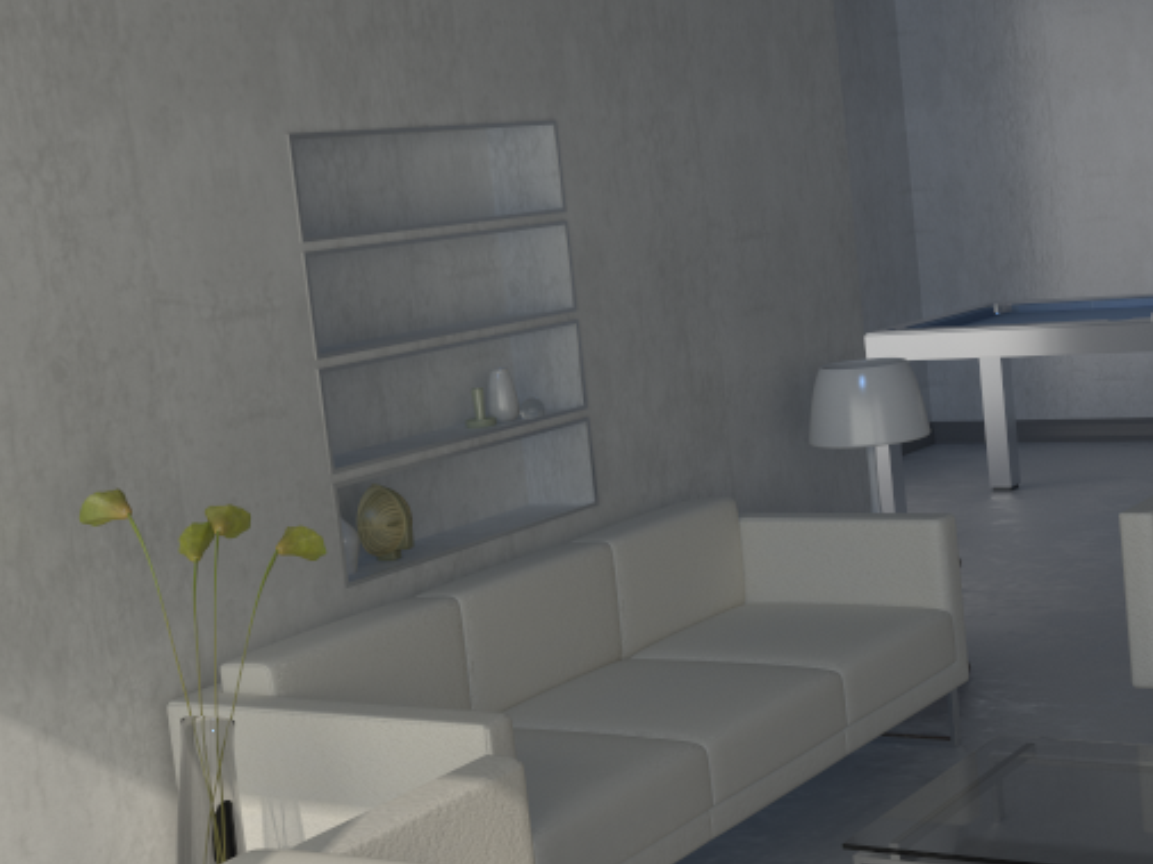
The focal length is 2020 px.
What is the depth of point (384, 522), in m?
4.628
